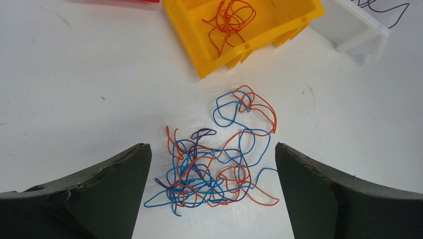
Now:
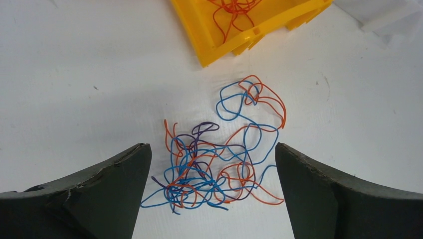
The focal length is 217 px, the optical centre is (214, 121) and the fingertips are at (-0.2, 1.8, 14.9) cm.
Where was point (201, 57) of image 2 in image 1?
[199, 70]
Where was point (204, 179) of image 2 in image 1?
[203, 180]
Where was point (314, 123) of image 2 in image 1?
[302, 128]
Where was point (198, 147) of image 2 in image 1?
[197, 150]
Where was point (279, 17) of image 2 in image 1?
[266, 34]
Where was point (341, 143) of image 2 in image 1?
[328, 147]
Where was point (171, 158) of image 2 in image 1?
[173, 160]
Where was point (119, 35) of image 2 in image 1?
[125, 51]
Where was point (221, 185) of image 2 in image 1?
[219, 186]
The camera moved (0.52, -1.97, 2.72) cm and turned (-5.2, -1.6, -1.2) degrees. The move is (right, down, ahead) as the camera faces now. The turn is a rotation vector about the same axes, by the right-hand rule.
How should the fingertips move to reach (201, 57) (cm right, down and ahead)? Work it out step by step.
Same point in image 1: (199, 70)
Lens distortion: small, but the parallax is too slight for a reliable depth
Depth by eye: about 25.6 cm
Right of the camera = (x - centre x) * depth / focal length = (201 - 214) * 25.6 / 217 = -1.5 cm
Down from the camera = (y - centre y) * depth / focal length = (57 - 121) * 25.6 / 217 = -7.6 cm
From the fingertips = (right, down, depth) - fingertips = (-1.5, -7.6, 25.6) - (-0.2, 1.8, 14.9) = (-1.3, -9.4, 10.7) cm
Between the fingers? no
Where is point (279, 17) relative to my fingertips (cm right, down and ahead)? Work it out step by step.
Same point in image 1: (266, 34)
Lens distortion: small
Corrected for the turn = (266, 34) rotated by (5.2, 1.6, 1.2) degrees = (277, 11)
Disparity in y = 11 - 17 = -6 px, too small to triangulate
Depth by eye: about 22.5 cm
Right of the camera: about 6.8 cm
Down from the camera: about -11.0 cm
From the fingertips = (right, down, depth) - fingertips = (6.8, -11.0, 22.5) - (-0.2, 1.8, 14.9) = (7.0, -12.8, 7.6) cm
Between the fingers? no
